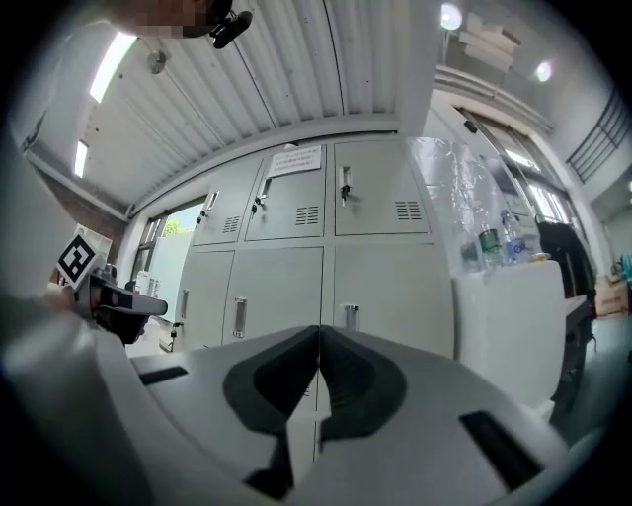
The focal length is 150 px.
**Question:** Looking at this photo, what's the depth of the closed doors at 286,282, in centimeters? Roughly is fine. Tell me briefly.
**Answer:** The closed doors at 286,282 sits about 38 cm away.

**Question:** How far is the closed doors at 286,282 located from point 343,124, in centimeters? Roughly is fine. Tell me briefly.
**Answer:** Approximately 150 cm.

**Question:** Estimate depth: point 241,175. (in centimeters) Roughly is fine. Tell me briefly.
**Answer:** I'd estimate 59 cm.

